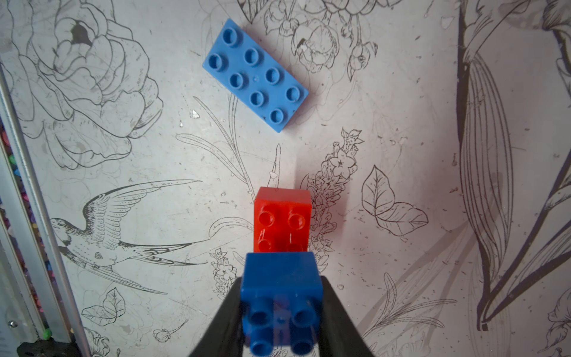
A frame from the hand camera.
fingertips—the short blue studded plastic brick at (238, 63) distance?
122 millimetres.
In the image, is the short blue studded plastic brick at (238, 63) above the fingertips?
Yes.
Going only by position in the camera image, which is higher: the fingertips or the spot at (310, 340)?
The fingertips.
